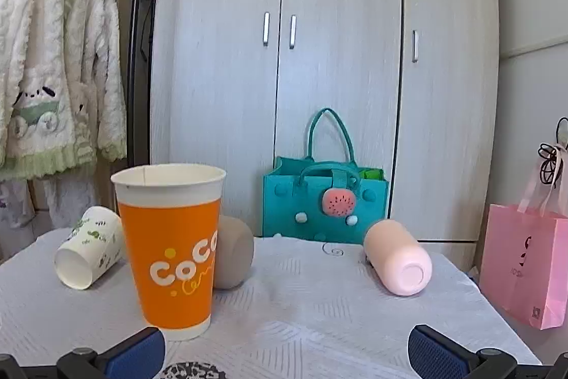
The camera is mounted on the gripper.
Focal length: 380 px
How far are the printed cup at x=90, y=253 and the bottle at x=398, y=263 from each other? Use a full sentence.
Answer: A straight line from the printed cup at x=90, y=253 to the bottle at x=398, y=263 would be 12.5 in long.
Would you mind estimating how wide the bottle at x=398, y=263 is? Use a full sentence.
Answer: The estimated width of the bottle at x=398, y=263 is 2.3 in.
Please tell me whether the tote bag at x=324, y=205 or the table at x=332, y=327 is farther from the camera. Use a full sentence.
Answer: Of the tote bag at x=324, y=205 and the table at x=332, y=327, the one sitting further away is the tote bag.
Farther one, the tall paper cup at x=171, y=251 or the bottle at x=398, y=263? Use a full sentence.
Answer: For the tall paper cup at x=171, y=251 versus the bottle at x=398, y=263, the deeper object is the bottle.
